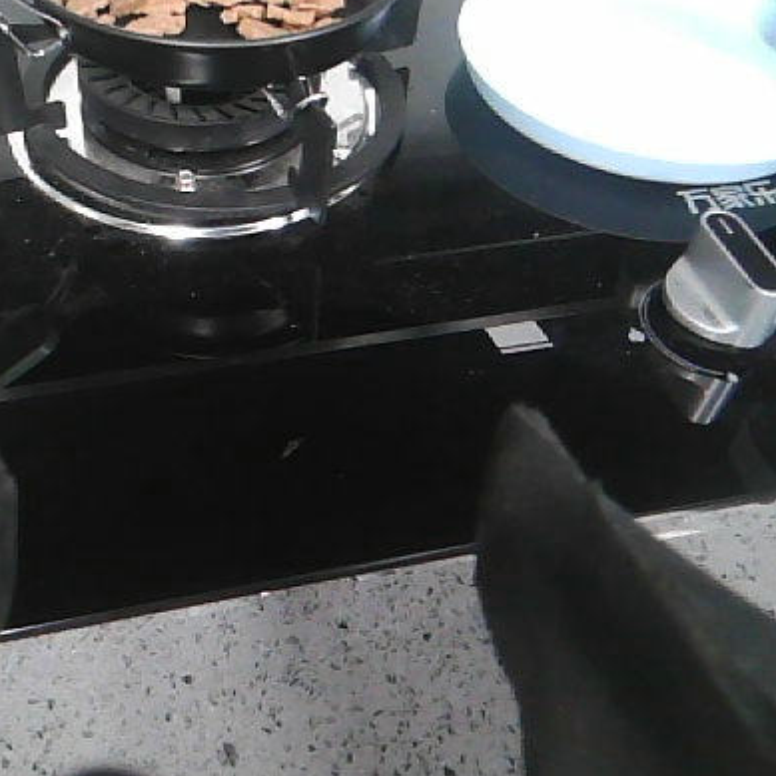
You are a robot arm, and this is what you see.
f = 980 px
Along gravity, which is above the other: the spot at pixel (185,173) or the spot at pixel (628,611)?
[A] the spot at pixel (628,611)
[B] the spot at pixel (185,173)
[A]
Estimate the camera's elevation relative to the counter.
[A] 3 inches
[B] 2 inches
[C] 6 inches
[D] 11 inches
[D]
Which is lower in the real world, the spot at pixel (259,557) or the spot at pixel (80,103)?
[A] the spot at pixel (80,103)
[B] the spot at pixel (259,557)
[B]
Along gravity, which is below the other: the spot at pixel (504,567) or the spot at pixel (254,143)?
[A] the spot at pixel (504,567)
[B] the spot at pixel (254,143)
[B]
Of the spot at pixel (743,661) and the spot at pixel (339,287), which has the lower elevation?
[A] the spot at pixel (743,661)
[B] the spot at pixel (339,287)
[B]
